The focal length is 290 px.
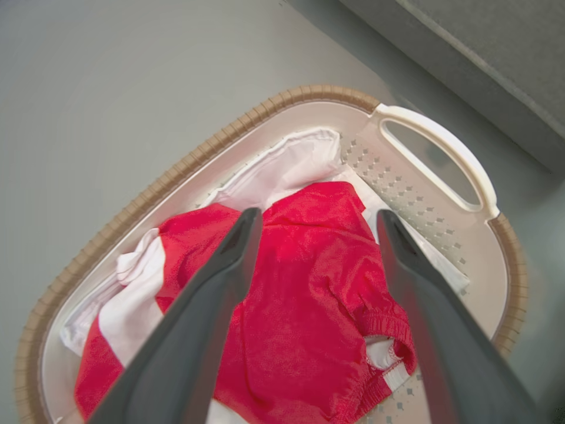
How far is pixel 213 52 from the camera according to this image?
414mm

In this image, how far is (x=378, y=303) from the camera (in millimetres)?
225

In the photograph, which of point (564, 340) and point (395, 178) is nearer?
point (395, 178)

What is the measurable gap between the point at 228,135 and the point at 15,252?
0.321 meters

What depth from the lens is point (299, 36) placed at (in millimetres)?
426

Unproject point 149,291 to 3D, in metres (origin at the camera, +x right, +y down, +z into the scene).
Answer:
(-0.096, 0.057, 0.212)

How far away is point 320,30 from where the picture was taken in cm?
43.0

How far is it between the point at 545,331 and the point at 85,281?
1.687 ft

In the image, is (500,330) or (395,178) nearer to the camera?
(500,330)

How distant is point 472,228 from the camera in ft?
0.692

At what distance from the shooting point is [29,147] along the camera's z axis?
1.238 ft

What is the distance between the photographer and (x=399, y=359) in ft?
0.727

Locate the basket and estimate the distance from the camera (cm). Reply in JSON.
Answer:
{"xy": [298, 94], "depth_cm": 23.9}

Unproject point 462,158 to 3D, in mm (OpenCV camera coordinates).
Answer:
(122, -37, 181)

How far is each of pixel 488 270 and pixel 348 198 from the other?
0.414ft

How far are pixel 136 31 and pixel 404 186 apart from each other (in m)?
0.423

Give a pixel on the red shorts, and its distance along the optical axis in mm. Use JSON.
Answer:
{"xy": [310, 283], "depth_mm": 235}

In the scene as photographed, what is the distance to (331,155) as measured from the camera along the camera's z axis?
0.935 ft
